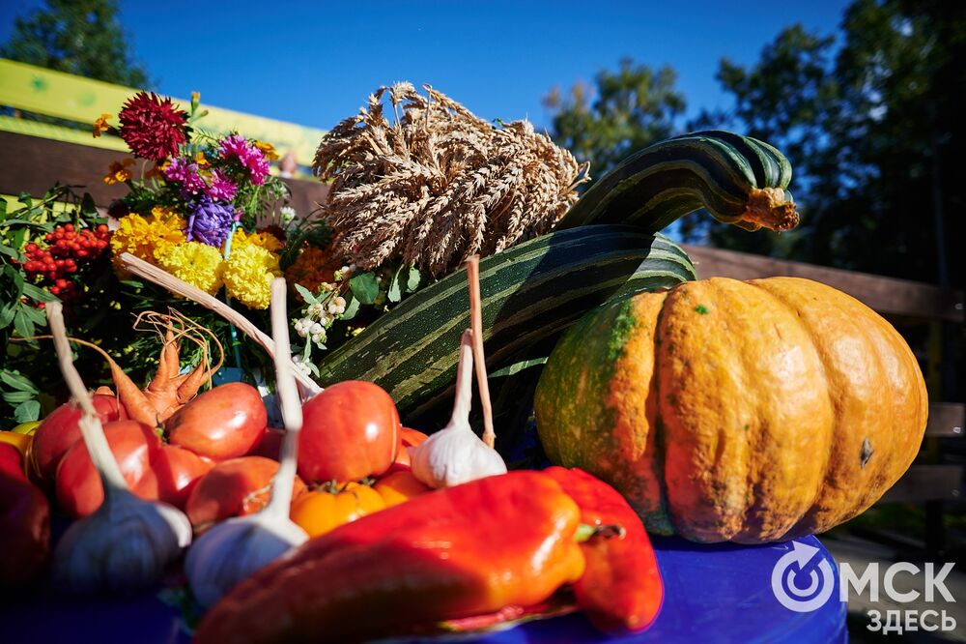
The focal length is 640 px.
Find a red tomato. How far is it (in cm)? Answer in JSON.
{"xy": [234, 490], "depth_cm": 36.3}
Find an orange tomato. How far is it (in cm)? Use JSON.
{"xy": [334, 508], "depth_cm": 37.0}
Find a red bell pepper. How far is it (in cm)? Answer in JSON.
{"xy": [612, 558], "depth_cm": 34.5}
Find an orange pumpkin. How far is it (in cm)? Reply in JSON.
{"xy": [737, 405], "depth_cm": 42.8}
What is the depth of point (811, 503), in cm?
45.6
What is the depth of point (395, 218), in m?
0.634
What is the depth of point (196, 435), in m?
0.421
